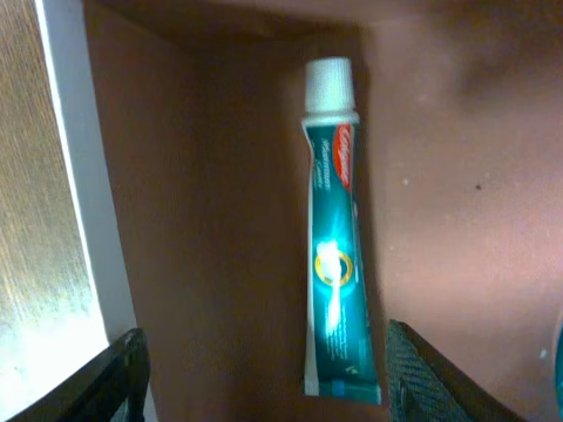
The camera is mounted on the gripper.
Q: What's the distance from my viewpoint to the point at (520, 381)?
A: Approximately 17.9 cm.
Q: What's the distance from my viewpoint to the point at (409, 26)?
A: Approximately 15.1 cm.
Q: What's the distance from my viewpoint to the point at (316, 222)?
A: Approximately 15.2 cm.
